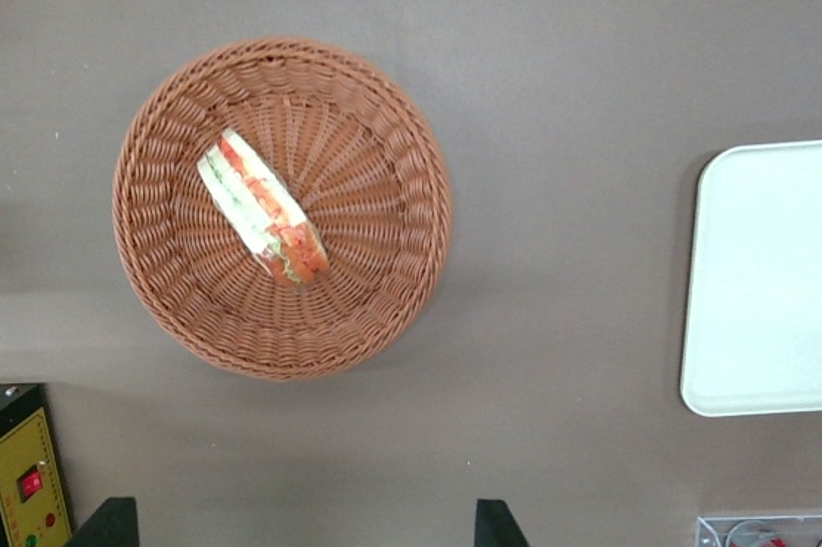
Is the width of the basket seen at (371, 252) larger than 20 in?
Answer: no
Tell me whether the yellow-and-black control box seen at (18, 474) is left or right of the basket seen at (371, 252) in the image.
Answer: left
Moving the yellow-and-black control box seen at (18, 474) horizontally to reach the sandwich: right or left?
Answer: right
